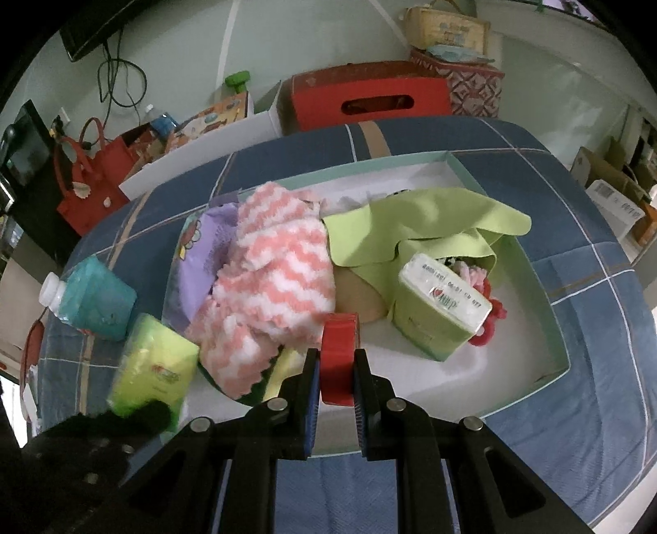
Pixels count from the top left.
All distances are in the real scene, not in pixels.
| range point <531, 381> to point <475, 224> | 119mm |
| point <408, 429> observed depth | 67mm |
| depth difference (point <221, 86> farther than point <478, 302>) | 396mm |
| point <179, 367> distance from lens | 127mm |
